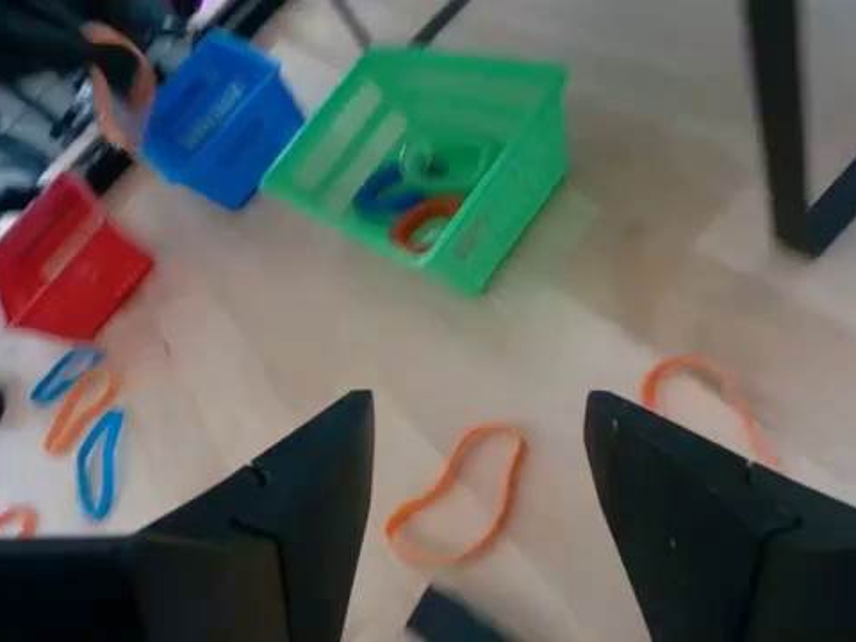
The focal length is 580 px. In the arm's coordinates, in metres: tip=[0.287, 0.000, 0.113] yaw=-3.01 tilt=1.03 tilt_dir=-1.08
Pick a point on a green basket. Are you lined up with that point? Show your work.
Green basket: at (418, 98)
Going straight down, the gripper lands at: (647, 544)
Gap right in the picture ~ -0.080 m
Gap up in the picture ~ 0.262 m
Picture right, in the arm's axes = (cos(yaw), sin(yaw)) = (cos(-3.01), sin(-3.01)) = (-0.991, -0.131)
Picture up, in the arm's axes = (-sin(yaw), cos(yaw)) = (0.131, -0.991)
Move = gap right * picture right + gap up * picture up = -0.080 * (-0.991, -0.131) + 0.262 * (0.131, -0.991) = (0.114, -0.249) m
Goal = tip + move = (0.287, 0.000) + (0.114, -0.249) = (0.401, -0.249) m
Distance to move = sqrt(0.114**2 + (-0.249)**2) = 0.274 m
Lined up (within 0.02 m)? 0.274 >= 0.02, so no
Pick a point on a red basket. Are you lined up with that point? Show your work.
Red basket: at (68, 268)
Going straight down, the gripper lands at: (647, 544)
Gap right in the picture ~ -0.361 m
Gap up in the picture ~ 0.216 m
Picture right, in the arm's axes = (cos(yaw), sin(yaw)) = (cos(-3.01), sin(-3.01)) = (-0.991, -0.131)
Picture up, in the arm's axes = (-sin(yaw), cos(yaw)) = (0.131, -0.991)
Move = gap right * picture right + gap up * picture up = -0.361 * (-0.991, -0.131) + 0.216 * (0.131, -0.991) = (0.386, -0.167) m
Goal = tip + move = (0.287, 0.000) + (0.386, -0.167) = (0.673, -0.167) m
Distance to move = sqrt(0.386**2 + (-0.167)**2) = 0.421 m
Lined up (within 0.02 m)? 0.421 >= 0.02, so no
